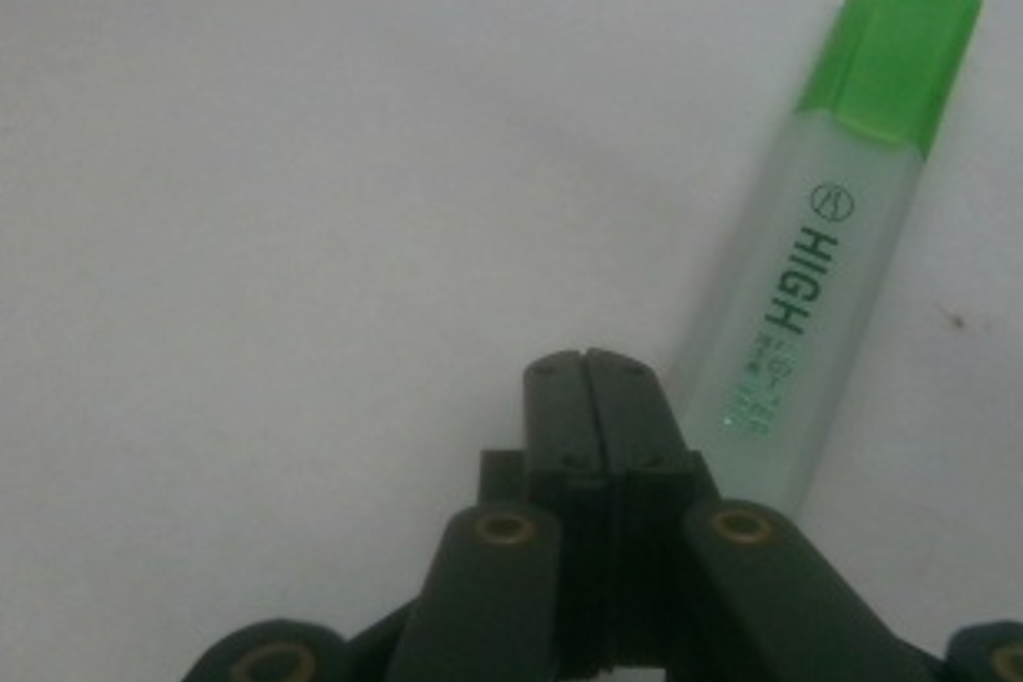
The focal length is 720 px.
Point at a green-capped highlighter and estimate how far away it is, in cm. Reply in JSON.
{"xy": [766, 362], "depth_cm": 12.7}
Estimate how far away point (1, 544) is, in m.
0.121
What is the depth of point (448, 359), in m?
0.130
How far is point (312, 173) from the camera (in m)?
0.142
